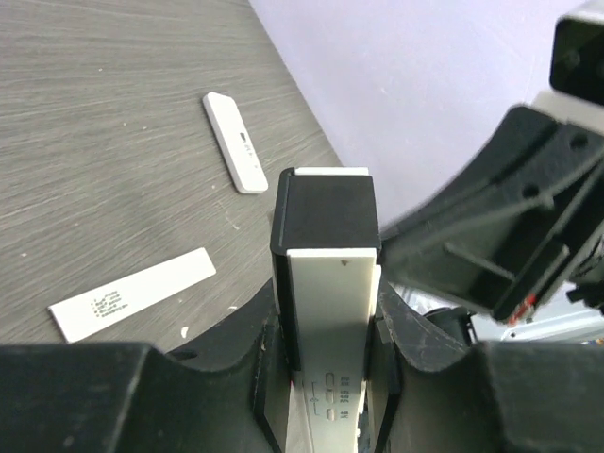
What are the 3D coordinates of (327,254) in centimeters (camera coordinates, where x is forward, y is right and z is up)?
(8.3, 0.5, -0.6)

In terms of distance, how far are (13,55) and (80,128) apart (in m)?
0.069

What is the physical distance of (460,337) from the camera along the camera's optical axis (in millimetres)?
503

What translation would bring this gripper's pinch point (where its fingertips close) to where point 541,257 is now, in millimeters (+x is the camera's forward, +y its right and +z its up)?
(38, 107, 4)

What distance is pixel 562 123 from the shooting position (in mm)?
189

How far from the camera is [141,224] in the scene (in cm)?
36.8

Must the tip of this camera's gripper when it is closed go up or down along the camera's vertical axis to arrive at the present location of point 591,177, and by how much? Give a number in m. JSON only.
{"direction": "up", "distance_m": 0.041}

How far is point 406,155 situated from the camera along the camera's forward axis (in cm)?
76.1

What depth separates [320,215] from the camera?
0.089 m

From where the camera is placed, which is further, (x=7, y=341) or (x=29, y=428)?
(x=7, y=341)

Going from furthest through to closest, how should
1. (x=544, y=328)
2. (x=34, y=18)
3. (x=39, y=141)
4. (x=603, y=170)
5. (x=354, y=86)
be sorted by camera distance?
(x=354, y=86)
(x=544, y=328)
(x=34, y=18)
(x=39, y=141)
(x=603, y=170)

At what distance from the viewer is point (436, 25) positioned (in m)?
0.675

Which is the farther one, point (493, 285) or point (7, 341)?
point (7, 341)

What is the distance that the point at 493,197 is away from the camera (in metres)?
0.178

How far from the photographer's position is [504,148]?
19.6cm

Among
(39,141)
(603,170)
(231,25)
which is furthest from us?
(231,25)

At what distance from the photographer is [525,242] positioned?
0.620 ft

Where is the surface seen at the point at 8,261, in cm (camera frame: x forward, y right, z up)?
(27.5, -18.7, -2.3)

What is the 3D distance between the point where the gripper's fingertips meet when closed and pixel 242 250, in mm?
318

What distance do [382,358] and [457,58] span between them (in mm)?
724

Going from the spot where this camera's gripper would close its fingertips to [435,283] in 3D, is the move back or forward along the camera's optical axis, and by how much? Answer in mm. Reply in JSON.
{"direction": "forward", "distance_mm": 37}

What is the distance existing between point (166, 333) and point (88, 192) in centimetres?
12.9

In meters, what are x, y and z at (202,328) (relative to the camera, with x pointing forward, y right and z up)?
(0.372, -0.088, -0.092)

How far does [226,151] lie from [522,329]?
416mm

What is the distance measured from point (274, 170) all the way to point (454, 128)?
0.357 m

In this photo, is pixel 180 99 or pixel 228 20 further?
pixel 228 20

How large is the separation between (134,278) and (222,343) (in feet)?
0.927
